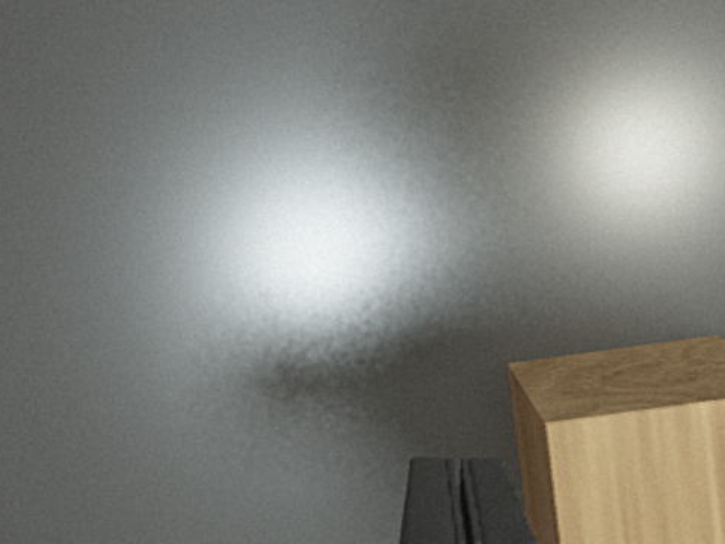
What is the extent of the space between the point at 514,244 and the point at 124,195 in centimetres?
9.7

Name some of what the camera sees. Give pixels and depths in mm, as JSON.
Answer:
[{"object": "block", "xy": [674, 448], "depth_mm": 149}]

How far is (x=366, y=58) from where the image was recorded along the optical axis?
0.642ft

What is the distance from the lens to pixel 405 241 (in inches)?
7.86

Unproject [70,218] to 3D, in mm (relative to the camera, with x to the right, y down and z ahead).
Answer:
(-72, -13, 203)

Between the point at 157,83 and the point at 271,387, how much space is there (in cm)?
8.0

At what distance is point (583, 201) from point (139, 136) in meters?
0.11

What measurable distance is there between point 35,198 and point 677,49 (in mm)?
161

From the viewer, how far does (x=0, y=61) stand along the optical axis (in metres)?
0.20

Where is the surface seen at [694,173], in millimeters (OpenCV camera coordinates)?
(81, -24, 195)

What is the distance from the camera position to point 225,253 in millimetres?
202

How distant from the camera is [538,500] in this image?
17.5 centimetres

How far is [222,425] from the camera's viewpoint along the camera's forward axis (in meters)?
0.21

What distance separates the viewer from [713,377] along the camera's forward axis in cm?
16.3

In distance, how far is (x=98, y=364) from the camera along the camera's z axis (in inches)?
8.13
